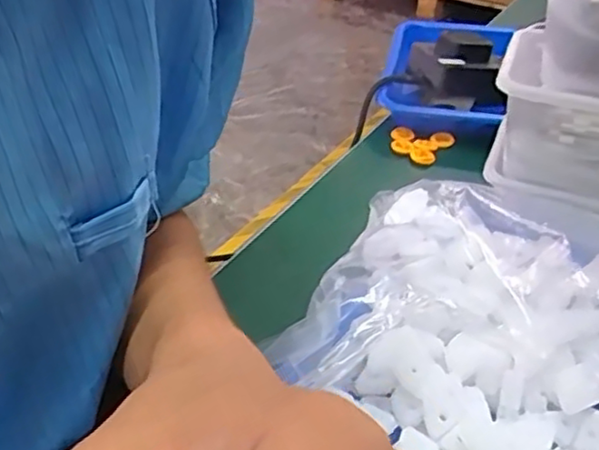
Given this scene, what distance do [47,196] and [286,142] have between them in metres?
1.881

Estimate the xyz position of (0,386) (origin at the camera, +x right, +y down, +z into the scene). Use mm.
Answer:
(-100, 54, 220)

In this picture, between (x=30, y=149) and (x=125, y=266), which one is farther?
(x=125, y=266)

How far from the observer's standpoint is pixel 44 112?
0.203m

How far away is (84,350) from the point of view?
242 mm

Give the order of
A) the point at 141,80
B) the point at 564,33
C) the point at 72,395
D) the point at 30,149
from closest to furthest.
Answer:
the point at 30,149 < the point at 141,80 < the point at 72,395 < the point at 564,33

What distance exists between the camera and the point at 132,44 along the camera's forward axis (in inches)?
8.50

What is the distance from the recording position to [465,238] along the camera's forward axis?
0.371m

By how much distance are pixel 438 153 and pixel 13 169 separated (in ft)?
1.388

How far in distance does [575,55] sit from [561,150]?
0.053 m

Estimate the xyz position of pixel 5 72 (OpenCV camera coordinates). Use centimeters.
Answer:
(-8.3, -4.3, 19.1)

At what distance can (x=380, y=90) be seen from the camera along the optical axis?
1.973 ft

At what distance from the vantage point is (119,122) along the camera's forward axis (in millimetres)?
219

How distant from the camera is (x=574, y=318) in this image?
1.138 feet

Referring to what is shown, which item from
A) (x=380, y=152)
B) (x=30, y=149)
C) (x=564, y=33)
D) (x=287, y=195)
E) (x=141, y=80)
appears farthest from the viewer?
(x=287, y=195)

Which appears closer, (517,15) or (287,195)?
(517,15)

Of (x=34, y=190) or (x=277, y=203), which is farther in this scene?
(x=277, y=203)

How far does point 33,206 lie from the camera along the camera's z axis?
0.207 meters

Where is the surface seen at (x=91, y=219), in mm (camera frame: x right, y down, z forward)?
(-70, -2, 224)

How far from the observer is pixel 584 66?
1.179 feet

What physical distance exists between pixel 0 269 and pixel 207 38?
0.394ft

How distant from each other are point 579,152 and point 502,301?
108 millimetres

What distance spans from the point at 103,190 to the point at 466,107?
41.0 centimetres
